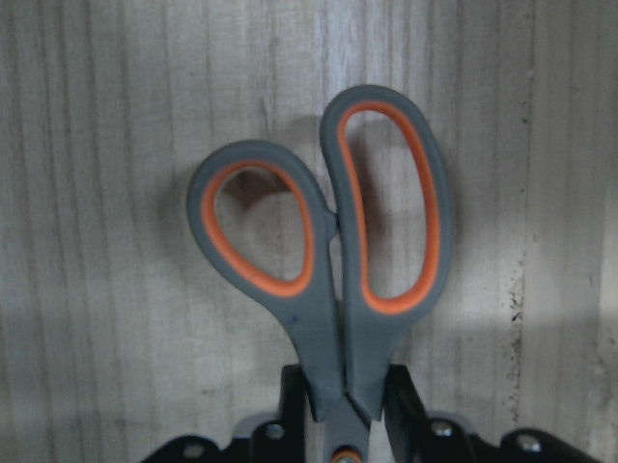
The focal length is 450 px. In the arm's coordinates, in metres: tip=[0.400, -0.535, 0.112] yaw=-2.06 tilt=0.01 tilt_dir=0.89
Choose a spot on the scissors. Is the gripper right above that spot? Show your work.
Scissors: pixel (344, 370)
Spot straight below the gripper: (344, 396)
Error right in the image ≈ -0.001 m
Error up in the image ≈ 0.014 m
Image right, in the arm's axes = (cos(yaw), sin(yaw)) = (cos(-2.06), sin(-2.06)) = (-0.470, -0.883)
Image up, in the arm's axes = (-sin(yaw), cos(yaw)) = (0.883, -0.470)
Move = error right × image right + error up × image up = -0.001 × (-0.470, -0.883) + 0.014 × (0.883, -0.470) = (0.013, -0.006) m
Target = tip + move = (0.400, -0.535) + (0.013, -0.006) = (0.413, -0.541) m
Length of the move = √(0.013² + (-0.006)²) = 0.014 m
Lined up (within 0.02 m)? 0.014 < 0.02, so yes
